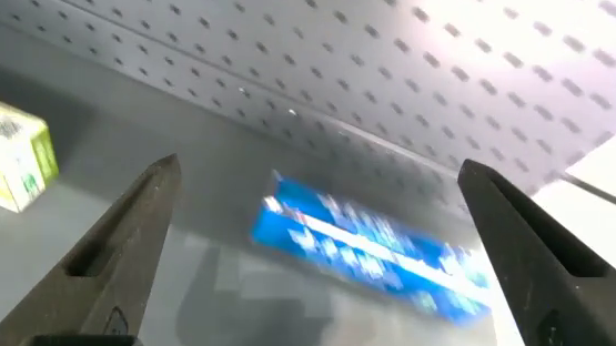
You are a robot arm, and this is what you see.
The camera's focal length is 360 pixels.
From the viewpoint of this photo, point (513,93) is 27.5 cm away.
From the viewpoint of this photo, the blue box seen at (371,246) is 26.2 cm away.
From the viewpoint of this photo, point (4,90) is 28.9 cm away.
